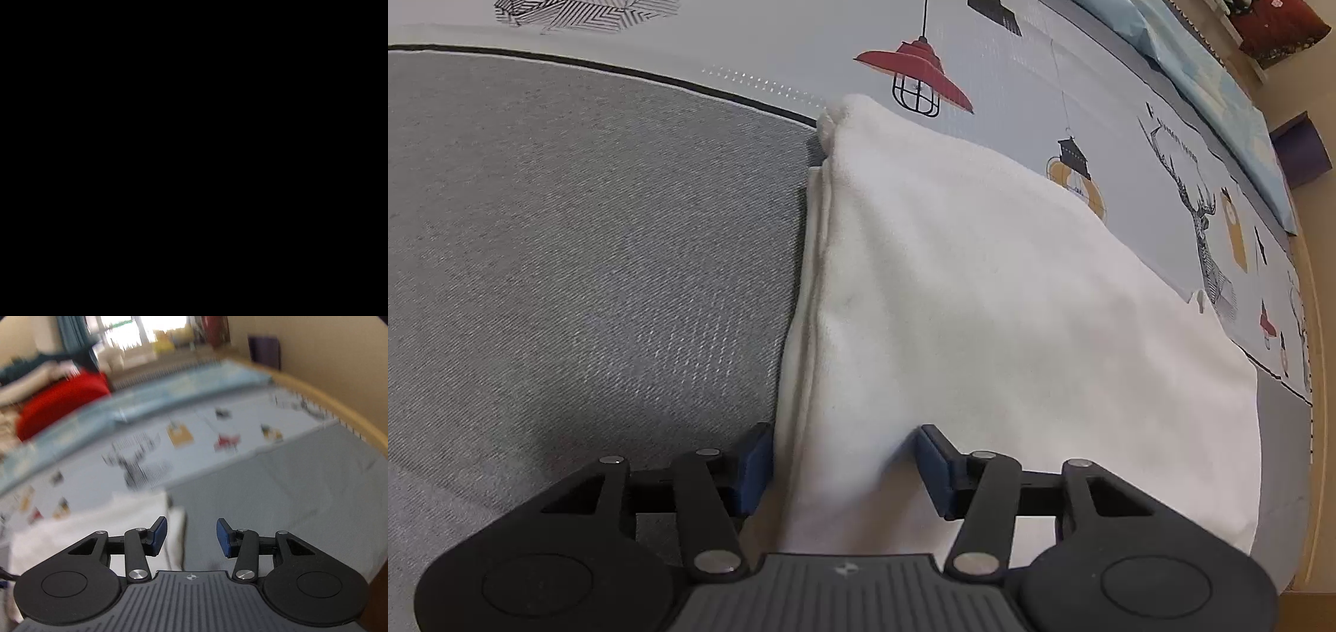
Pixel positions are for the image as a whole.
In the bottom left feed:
Operator: Report the depth value at the red cloth at column 61, row 406.
Robot: ~66.3 cm
Operator: From where this photo was taken, how far away is pixel column 332, row 578?
Robot: ~4.4 cm
Operator: What's the range from the camera to pixel column 65, row 386?
Robot: ~67.7 cm
Operator: If I'm looking through this camera, how far away is pixel column 232, row 518?
Robot: ~30.6 cm
Operator: Looking at this photo, what's the depth of pixel column 39, row 474?
Robot: ~57.4 cm
Operator: I'd like the distance from the camera to pixel column 58, row 489.
Robot: ~46.6 cm
Operator: What distance separates pixel column 331, row 437 from the camera?
Robot: ~40.3 cm
Operator: Find out if pixel column 285, row 445 is farther than 85 cm from the camera
Yes or no?
Robot: No
